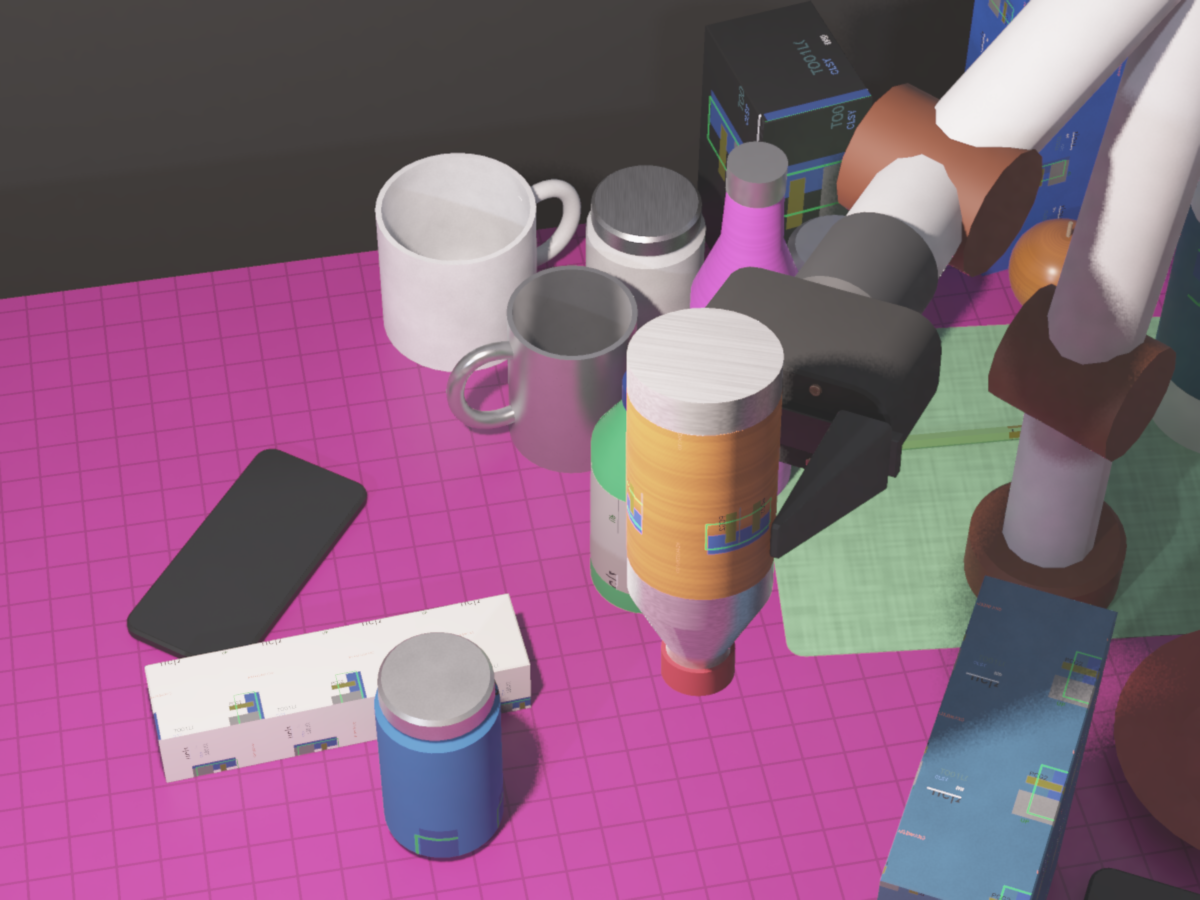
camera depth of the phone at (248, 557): 1.49 m
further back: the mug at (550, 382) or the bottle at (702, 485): The mug
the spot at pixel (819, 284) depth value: 1.15 m
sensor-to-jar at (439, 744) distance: 1.30 m
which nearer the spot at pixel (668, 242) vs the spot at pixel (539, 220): The spot at pixel (668, 242)
